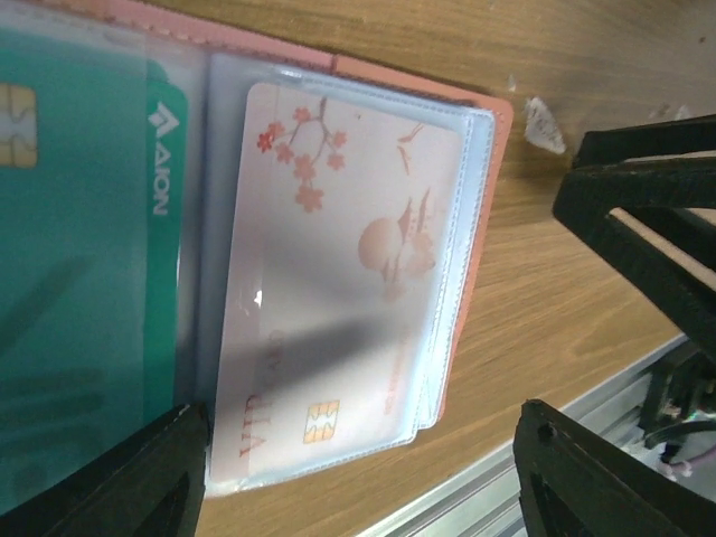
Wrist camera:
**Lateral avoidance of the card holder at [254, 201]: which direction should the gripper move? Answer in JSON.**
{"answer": "right"}

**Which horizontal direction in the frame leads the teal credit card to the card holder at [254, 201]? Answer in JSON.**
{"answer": "right"}

